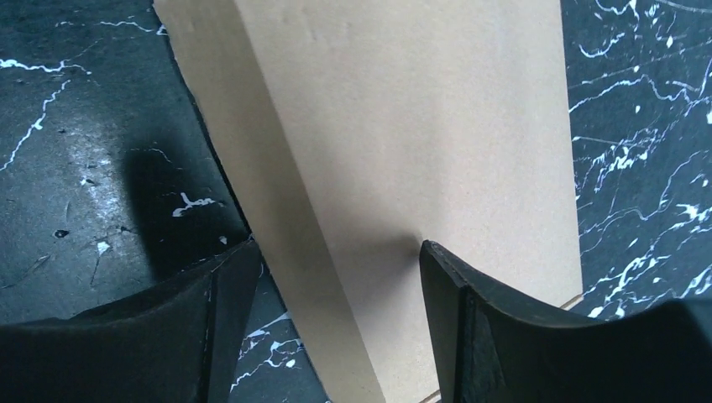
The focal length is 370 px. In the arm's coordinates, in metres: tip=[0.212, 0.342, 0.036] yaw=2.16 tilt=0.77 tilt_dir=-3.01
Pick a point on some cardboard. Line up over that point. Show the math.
Cardboard: pixel (384, 105)
Going straight down, the gripper lands at: (336, 247)
Gap right in the image ≈ 0.019 m
Gap up in the image ≈ 0.057 m
Image right, in the arm's axes = (cos(yaw), sin(yaw)) = (cos(2.16), sin(2.16)) = (-0.556, 0.831)
Image up, in the arm's axes = (-sin(yaw), cos(yaw)) = (-0.831, -0.556)
Move = gap right × image right + gap up × image up = 0.019 × (-0.556, 0.831) + 0.057 × (-0.831, -0.556) = (-0.058, -0.016) m
Goal = tip + move = (0.212, 0.342) + (-0.058, -0.016) = (0.154, 0.326) m
Length of the move = √((-0.058)² + (-0.016)²) = 0.060 m
Lined up before moving (within 0.02 m)? 0.060 ≥ 0.02, so no
